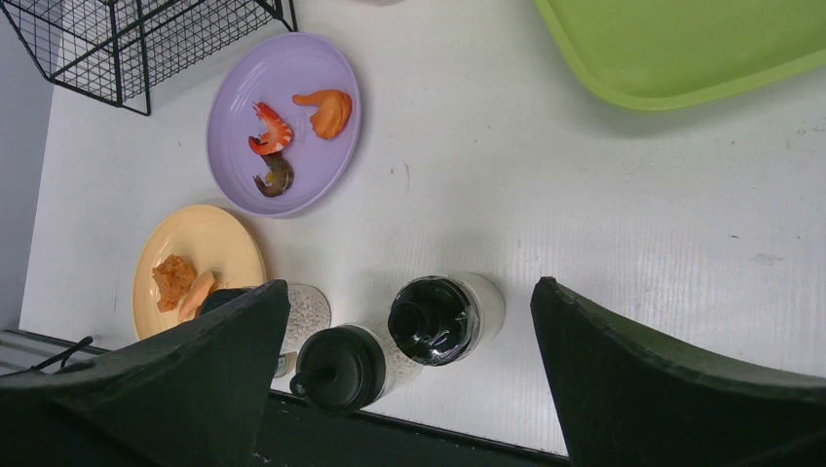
To reach the tray seen at (660, 53), the hand has to go right.
The axial distance from the jaws to the tray seen at (660, 53) is 24.3 cm.
The distance from the fingertips to the purple plate seen at (293, 65) is 39.4 cm.
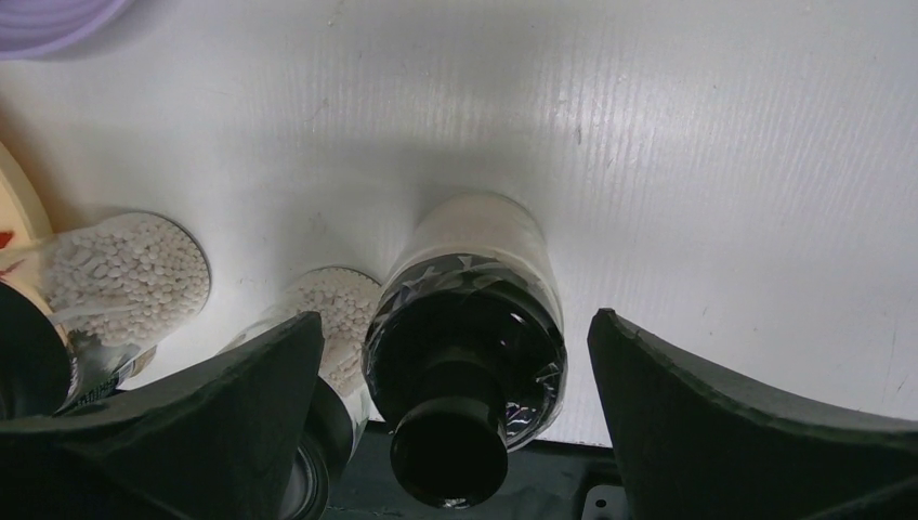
To reach the purple plate seen at (42, 24), the hand has to go left.
The axial distance from the jaws to the purple plate seen at (42, 24) is 12.8 cm.
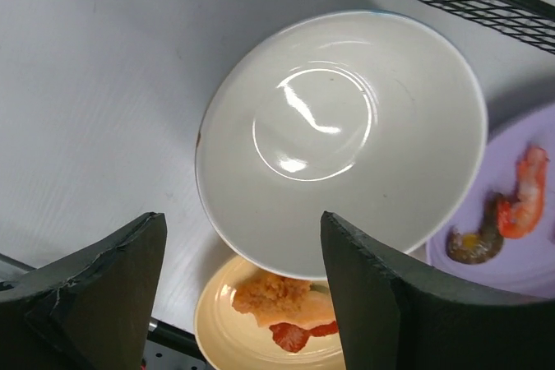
To reach the purple plate seen at (529, 269), the hand has to go right.
The axial distance from the jaws to the bowl seen at (344, 129) is 11.2 cm.
